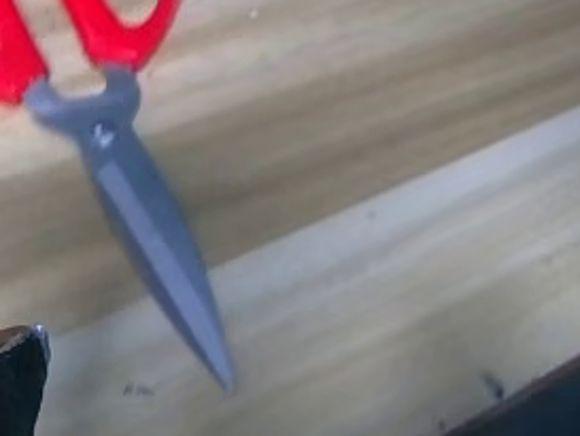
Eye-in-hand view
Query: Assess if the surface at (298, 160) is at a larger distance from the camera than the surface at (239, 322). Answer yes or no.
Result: Yes.
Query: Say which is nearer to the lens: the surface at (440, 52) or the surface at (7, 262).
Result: The surface at (7, 262).
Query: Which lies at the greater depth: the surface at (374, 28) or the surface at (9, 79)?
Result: The surface at (374, 28).
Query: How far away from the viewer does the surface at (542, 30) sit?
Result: 9.4 inches.
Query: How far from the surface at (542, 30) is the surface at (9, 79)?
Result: 5.6 inches.
